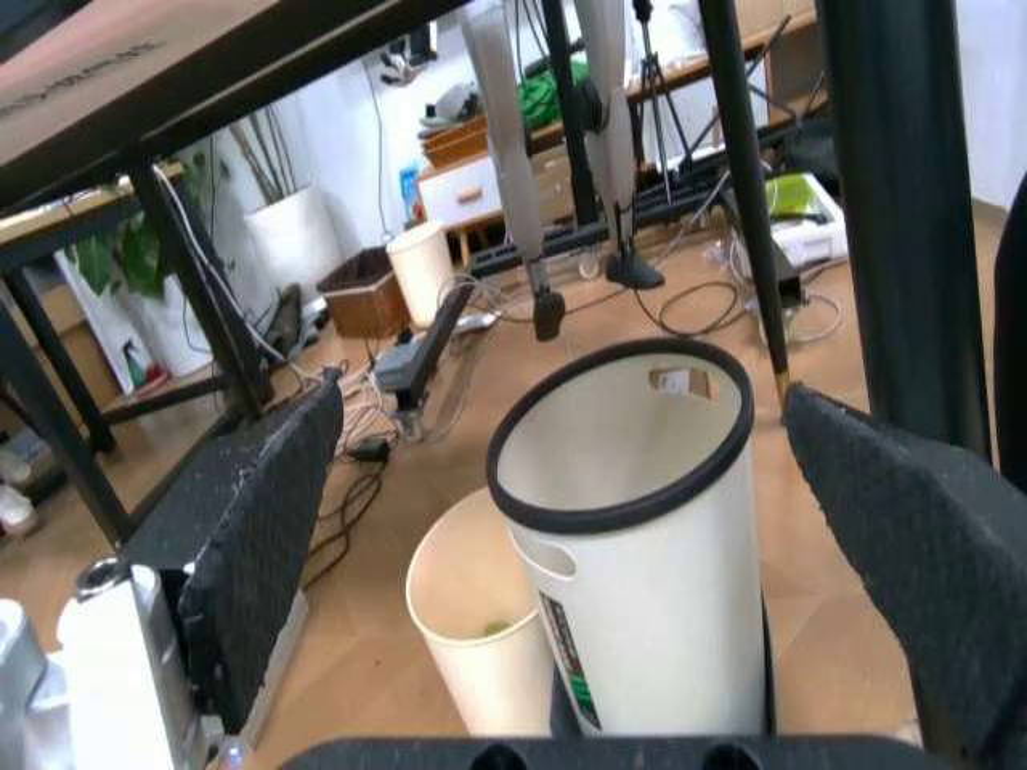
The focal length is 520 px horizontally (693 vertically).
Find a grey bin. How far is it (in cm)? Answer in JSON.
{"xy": [634, 546], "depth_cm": 34.7}
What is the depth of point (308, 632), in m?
1.072
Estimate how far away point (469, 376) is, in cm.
168.2
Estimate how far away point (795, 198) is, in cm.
163.2
